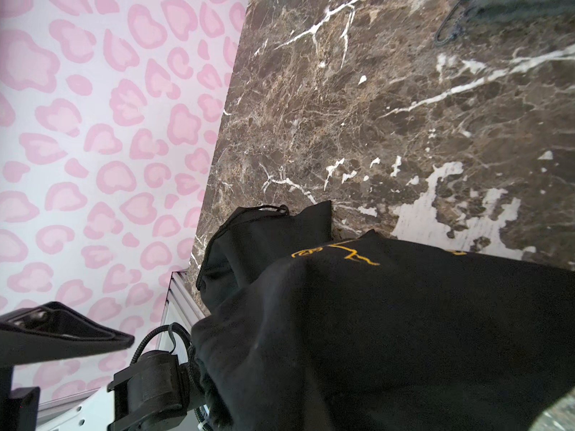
> Is it the case that the point at (54, 144) lies farther from the camera than the point at (538, 262)? Reply YES or NO.
YES
> How far is it from the point at (54, 144) over to the point at (6, 224)? (Unit: mm)
157 millimeters
> How far off is the point at (6, 224) from whoever took this picture? (Unit: mm)
439 millimeters
> Which object lies further away from the lens, the point at (181, 123) or the point at (294, 223)?
The point at (181, 123)
> Does the point at (8, 402) lie farther from the camera than the point at (102, 377)? Reply YES or NO.
NO
